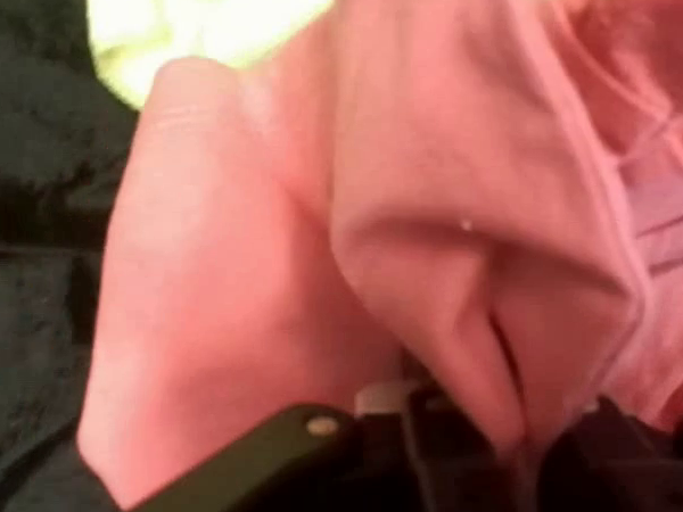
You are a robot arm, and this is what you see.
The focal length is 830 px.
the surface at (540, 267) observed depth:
11.8 cm
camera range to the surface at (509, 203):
11.6 cm
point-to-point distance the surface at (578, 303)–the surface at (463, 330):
1.7 cm
